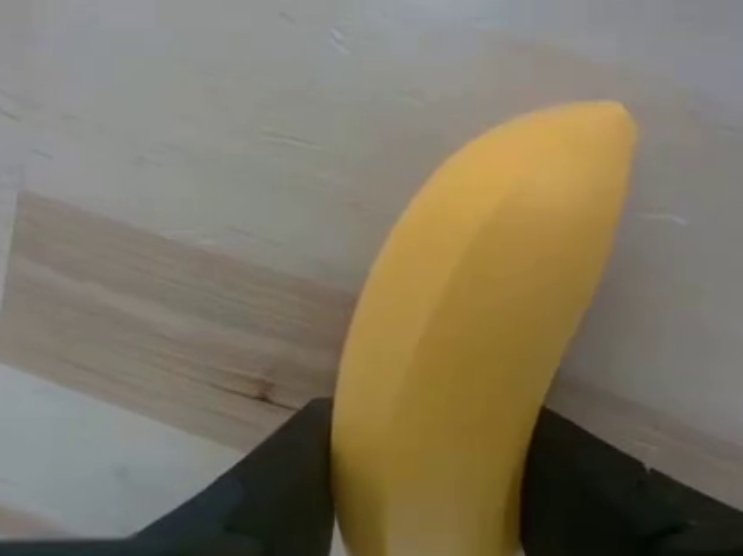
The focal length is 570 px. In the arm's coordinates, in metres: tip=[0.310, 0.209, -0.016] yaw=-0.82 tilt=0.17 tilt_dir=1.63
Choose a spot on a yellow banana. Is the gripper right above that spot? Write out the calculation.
Yellow banana: at (478, 354)
Going straight down, the gripper lands at: (418, 416)
Error right in the image ≈ 0.009 m
Error up in the image ≈ 0.020 m
Image right, in the arm's axes = (cos(yaw), sin(yaw)) = (cos(-0.82), sin(-0.82)) = (0.682, -0.731)
Image up, in the arm's axes = (-sin(yaw), cos(yaw)) = (0.731, 0.682)
Move = error right × image right + error up × image up = 0.009 × (0.682, -0.731) + 0.020 × (0.731, 0.682) = (0.021, 0.007) m
Goal = tip + move = (0.310, 0.209) + (0.021, 0.007) = (0.331, 0.216) m
Length of the move = √(0.021² + 0.007²) = 0.022 m
Lined up (within 0.02 m)? 0.022 ≥ 0.02, so no
